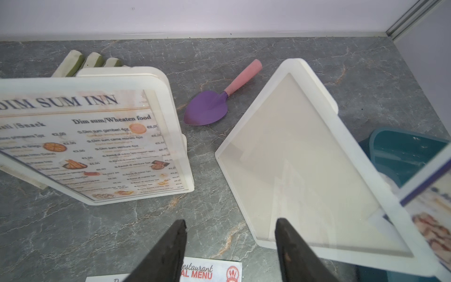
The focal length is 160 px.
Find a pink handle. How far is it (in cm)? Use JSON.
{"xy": [254, 68], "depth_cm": 36.0}
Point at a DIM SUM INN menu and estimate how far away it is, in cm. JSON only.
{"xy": [88, 138], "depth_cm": 14.4}
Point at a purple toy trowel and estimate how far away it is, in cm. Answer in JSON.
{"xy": [207, 108], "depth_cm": 34.5}
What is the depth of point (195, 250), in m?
0.261
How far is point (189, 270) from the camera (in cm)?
25.1
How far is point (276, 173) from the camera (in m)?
0.187
